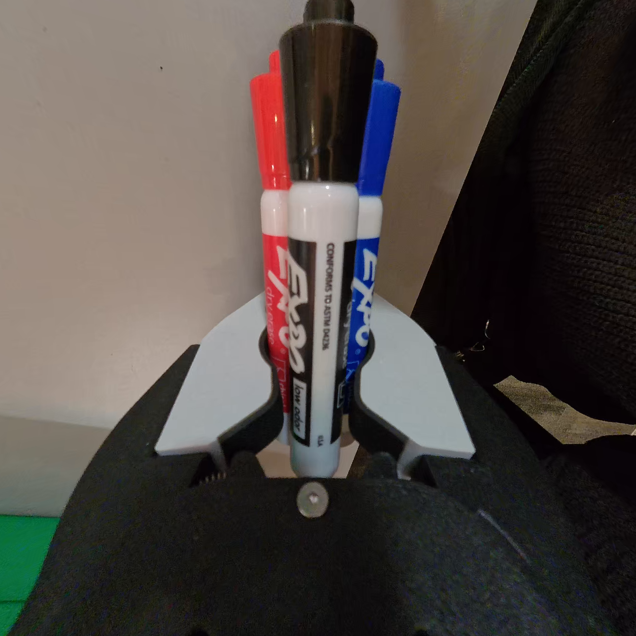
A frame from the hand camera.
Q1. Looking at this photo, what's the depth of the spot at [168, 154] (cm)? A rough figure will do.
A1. 13 centimetres.

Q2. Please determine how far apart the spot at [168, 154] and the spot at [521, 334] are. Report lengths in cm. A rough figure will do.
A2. Straight line: 30 centimetres.

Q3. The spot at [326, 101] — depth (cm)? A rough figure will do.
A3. 5 centimetres.

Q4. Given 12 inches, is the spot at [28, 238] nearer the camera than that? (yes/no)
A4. yes

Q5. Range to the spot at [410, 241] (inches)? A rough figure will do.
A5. Around 7 inches.

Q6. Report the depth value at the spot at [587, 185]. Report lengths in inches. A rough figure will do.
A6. Depth: 7 inches.

